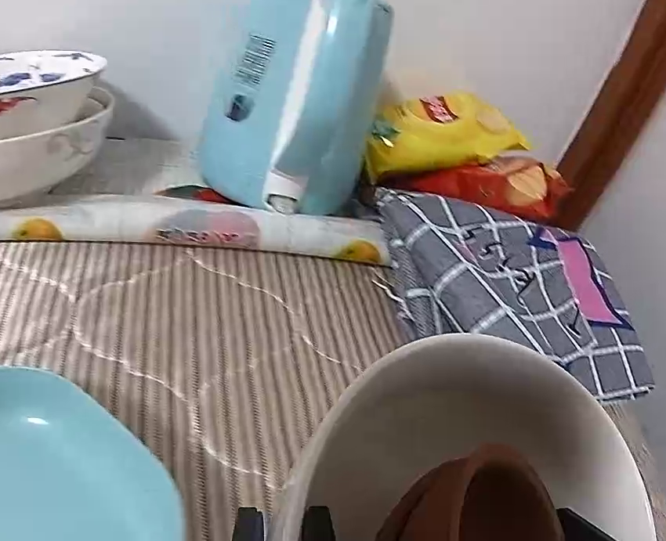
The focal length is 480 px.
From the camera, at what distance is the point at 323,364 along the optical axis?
1.009 feet

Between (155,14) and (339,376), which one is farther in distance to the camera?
(155,14)

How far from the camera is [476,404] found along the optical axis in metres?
0.134

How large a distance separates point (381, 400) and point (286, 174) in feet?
0.907

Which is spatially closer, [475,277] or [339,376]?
[339,376]

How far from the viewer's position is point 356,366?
0.317 metres

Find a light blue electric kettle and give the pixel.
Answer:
(297, 90)

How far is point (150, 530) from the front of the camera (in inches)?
6.56

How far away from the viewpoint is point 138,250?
33.1 centimetres

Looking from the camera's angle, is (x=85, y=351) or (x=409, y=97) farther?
(x=409, y=97)

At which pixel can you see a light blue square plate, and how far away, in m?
(7,521), 0.155 m

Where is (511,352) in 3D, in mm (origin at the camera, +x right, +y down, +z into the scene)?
(50, 21, 128)

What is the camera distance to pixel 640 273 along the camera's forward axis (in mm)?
549

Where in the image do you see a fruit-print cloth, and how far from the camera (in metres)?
(101, 227), 0.315 metres

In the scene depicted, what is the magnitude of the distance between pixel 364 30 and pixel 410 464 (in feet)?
0.880

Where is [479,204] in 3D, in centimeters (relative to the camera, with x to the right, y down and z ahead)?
(14.0, -6.8, 44.9)

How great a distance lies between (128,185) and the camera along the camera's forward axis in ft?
1.296

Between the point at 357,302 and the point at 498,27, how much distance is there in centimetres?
39.4

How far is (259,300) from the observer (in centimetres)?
33.2

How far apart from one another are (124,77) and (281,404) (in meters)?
0.372
